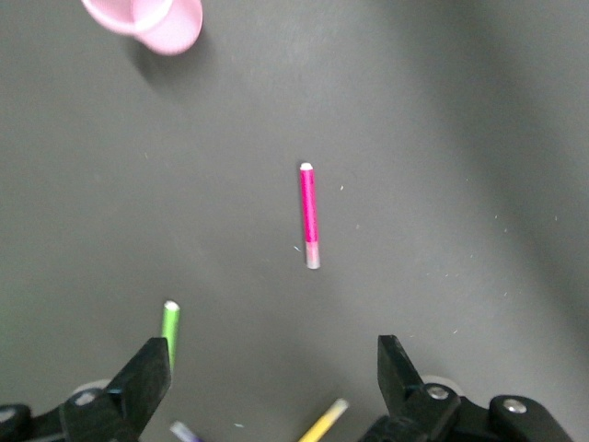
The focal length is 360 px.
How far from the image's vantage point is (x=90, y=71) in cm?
42.1

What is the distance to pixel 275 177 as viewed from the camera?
0.444m

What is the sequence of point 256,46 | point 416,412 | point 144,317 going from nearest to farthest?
point 416,412
point 256,46
point 144,317

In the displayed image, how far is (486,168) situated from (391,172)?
0.382 feet

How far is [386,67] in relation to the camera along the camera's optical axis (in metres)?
0.412

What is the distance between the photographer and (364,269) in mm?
469

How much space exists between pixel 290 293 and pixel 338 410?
0.647 ft

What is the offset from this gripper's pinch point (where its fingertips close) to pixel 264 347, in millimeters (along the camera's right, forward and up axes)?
(-36, 334, -109)

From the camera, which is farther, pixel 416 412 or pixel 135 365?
pixel 135 365

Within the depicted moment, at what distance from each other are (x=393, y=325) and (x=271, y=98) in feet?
1.107

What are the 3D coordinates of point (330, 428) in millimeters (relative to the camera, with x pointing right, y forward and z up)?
(50, 529, -304)

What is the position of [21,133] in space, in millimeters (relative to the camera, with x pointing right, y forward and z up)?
(-343, 439, 113)

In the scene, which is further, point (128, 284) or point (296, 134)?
point (128, 284)

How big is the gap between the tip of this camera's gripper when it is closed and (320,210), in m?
0.302

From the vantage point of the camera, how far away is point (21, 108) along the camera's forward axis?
1.418ft

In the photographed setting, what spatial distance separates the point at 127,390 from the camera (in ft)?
0.378

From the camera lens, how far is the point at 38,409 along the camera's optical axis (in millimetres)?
529

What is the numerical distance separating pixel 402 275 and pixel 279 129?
0.808ft

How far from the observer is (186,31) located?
0.381 metres

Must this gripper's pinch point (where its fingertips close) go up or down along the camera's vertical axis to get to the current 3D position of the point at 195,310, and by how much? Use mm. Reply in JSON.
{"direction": "down", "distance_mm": 55}

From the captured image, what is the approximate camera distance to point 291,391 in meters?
0.515

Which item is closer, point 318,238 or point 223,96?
point 223,96

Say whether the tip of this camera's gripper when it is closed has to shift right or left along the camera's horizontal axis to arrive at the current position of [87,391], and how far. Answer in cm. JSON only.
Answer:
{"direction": "left", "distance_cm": 5.3}

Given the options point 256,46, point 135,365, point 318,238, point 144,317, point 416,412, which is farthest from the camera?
point 144,317

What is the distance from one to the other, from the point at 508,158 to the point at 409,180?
123 mm

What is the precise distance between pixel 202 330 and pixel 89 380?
192 millimetres

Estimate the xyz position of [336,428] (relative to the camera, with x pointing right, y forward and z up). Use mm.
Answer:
(58, 529, -304)
